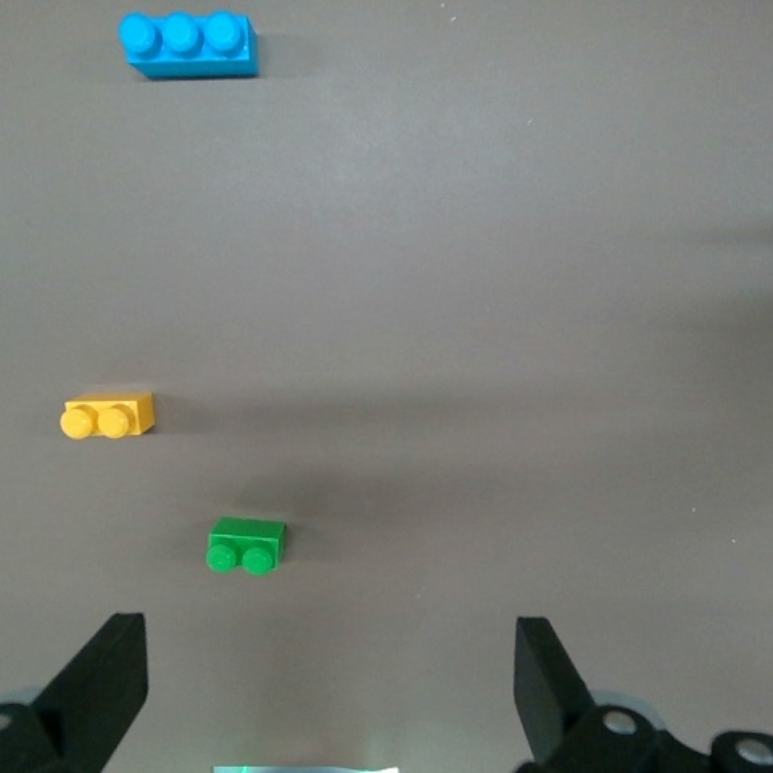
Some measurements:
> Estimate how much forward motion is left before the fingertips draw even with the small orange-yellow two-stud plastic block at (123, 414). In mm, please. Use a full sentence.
The remaining forward travel before the fingers are even with the small orange-yellow two-stud plastic block at (123, 414) is 360 millimetres.
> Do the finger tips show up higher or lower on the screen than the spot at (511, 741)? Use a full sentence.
In the picture, the finger tips appear higher than the spot at (511, 741).
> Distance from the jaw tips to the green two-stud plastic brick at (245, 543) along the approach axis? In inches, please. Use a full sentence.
For the fingertips to be even with the green two-stud plastic brick at (245, 543), the arm must advance 15 inches.
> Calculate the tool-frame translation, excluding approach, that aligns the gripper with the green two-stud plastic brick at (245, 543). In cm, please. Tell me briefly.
Go 10 centimetres left and 11 centimetres down.
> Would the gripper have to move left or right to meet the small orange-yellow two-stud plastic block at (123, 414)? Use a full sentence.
To grasp the small orange-yellow two-stud plastic block at (123, 414), the jaws have to slide left.
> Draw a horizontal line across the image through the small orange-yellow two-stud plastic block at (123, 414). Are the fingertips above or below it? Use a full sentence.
The fingertips appear below the small orange-yellow two-stud plastic block at (123, 414) in the image.
